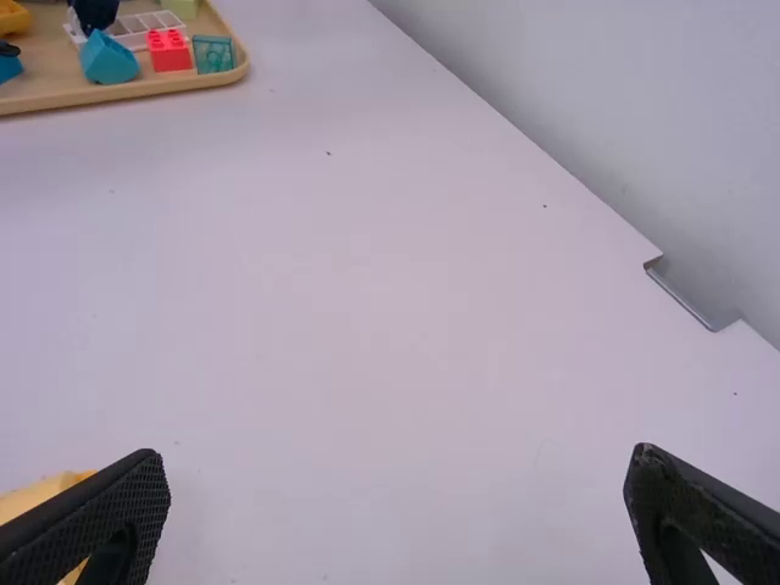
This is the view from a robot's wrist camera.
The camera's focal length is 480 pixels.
Pushing it toward the image centre, which direction does the toy go: left or right?
1: left 2: right
2
To keep clear of the toy, which way should the gripper head, left or right, from the camera's view?
1: right 2: left
1
